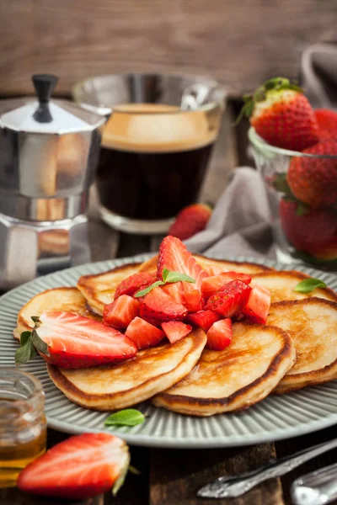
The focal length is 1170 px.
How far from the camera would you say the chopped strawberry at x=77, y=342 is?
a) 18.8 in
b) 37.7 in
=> a
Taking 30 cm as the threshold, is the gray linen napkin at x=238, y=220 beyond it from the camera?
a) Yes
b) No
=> a
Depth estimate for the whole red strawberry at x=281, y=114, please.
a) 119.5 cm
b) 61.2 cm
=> b
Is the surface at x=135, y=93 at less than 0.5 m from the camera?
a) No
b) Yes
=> a
